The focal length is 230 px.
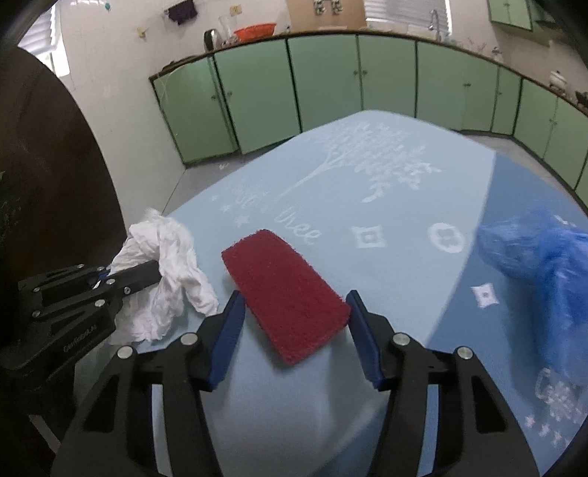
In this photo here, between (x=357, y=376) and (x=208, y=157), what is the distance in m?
1.638

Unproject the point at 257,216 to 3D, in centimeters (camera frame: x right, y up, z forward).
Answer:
(-3.5, 2.1, 22.1)

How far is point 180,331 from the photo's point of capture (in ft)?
0.475

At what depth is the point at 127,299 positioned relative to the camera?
137 mm

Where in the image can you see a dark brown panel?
(46, 183)

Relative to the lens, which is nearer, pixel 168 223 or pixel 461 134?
pixel 168 223

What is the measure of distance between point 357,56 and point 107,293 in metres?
1.593

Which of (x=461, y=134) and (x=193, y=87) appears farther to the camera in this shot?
(x=461, y=134)

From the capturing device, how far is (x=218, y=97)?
3.729 feet

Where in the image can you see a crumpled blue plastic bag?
[540,272]

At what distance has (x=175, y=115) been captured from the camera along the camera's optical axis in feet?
3.939

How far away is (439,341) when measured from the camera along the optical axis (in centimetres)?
11.3

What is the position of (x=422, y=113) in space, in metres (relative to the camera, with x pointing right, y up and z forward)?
(0.952, 0.935, 1.313)

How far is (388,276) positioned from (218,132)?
1482 millimetres

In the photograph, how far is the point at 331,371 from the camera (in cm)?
11.6

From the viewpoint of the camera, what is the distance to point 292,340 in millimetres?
98

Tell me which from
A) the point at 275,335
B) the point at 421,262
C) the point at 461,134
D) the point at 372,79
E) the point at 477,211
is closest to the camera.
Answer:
the point at 275,335

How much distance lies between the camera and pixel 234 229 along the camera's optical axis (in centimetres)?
21.4

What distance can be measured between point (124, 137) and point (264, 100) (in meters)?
0.849
